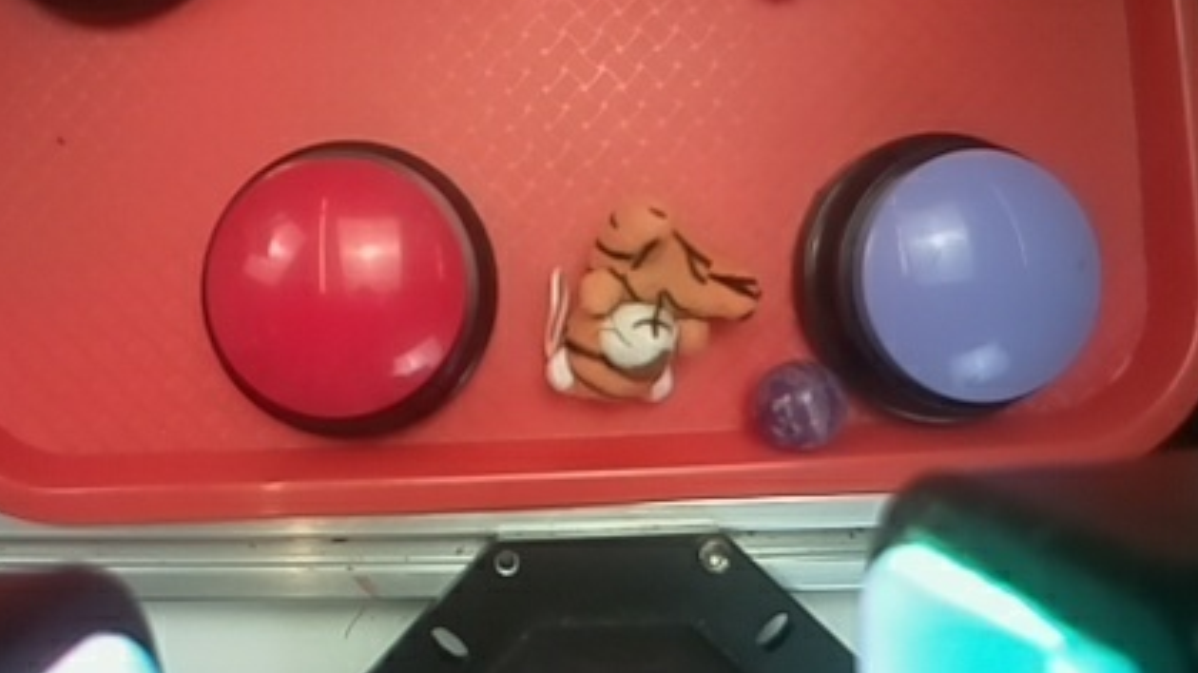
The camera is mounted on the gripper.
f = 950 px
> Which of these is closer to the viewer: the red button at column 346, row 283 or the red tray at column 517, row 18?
That's the red button.
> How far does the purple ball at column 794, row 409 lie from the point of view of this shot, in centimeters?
Approximately 26.3 cm.
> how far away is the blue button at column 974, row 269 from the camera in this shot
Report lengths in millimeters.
It's about 256 mm away.
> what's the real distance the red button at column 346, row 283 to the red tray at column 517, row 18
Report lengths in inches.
About 3.9 in.
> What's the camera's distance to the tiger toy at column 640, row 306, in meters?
0.255 m or so.
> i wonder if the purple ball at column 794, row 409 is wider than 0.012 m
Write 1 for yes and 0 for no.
1
